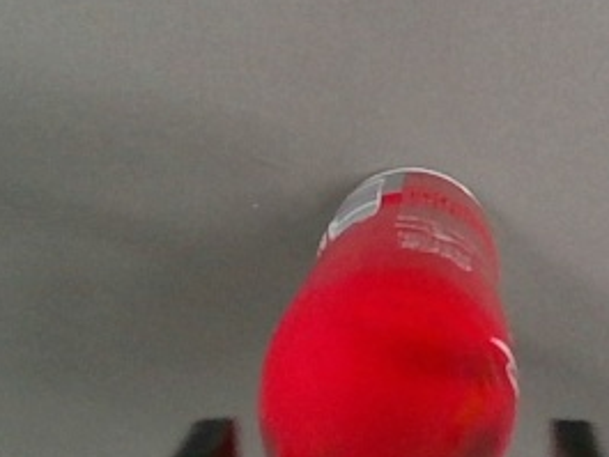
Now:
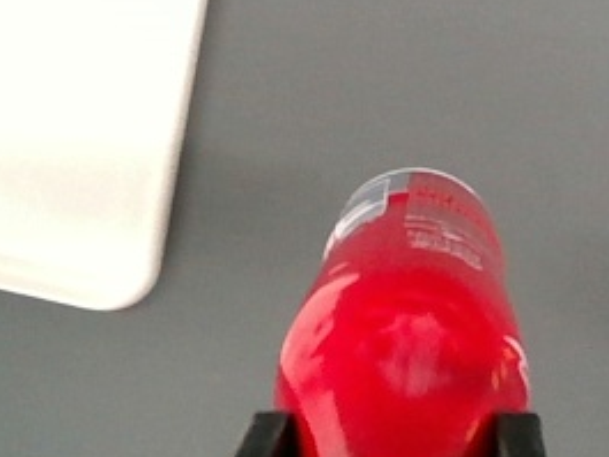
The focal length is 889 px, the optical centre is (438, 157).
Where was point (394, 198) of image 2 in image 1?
moved
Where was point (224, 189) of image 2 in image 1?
out of view
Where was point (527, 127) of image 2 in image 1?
[131, 98]
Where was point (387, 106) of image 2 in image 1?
out of view
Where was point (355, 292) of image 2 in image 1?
moved
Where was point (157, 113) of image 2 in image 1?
out of view
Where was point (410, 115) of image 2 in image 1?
out of view
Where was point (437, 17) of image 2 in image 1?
out of view
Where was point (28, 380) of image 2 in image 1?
out of view
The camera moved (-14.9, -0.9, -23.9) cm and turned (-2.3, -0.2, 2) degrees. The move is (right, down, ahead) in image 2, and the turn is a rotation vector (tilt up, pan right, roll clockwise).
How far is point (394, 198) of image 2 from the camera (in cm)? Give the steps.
Match in image 1: it moved, so can't triangulate
Depth by eye ≈ 25.2 cm
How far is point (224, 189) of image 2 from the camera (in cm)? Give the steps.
Match in image 1: out of view, so can't triangulate
Depth by eye ≈ 52.5 cm
